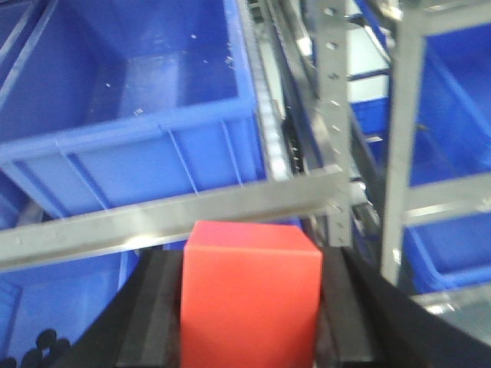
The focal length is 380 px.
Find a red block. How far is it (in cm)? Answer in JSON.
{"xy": [251, 275], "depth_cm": 8.6}
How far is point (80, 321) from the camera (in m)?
0.941
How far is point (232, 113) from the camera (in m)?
0.460
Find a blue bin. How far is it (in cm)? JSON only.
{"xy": [128, 99], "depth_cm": 79.7}
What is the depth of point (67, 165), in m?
0.500
